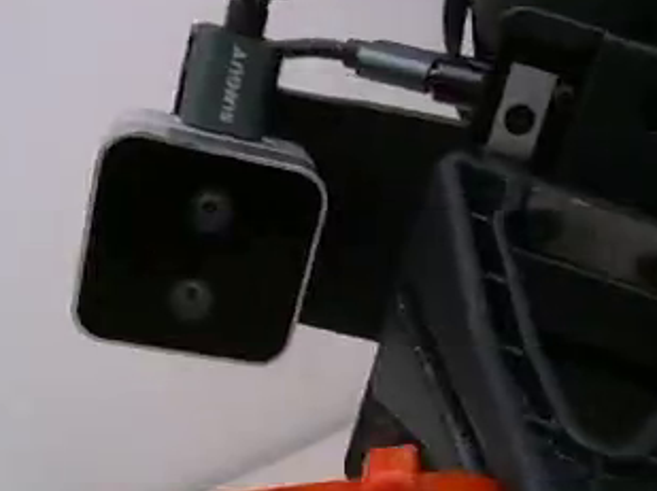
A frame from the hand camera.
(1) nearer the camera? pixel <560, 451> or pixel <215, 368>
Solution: Pixel <560, 451>, I think.
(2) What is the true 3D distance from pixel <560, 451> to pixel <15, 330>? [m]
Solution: I get 0.88 m.
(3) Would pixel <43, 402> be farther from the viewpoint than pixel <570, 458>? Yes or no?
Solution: Yes.
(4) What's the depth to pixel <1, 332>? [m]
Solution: Roughly 0.89 m from the viewpoint.
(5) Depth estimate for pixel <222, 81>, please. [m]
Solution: It's roughly 0.16 m from the lens.
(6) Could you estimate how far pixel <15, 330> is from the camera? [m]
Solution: Approximately 0.90 m.
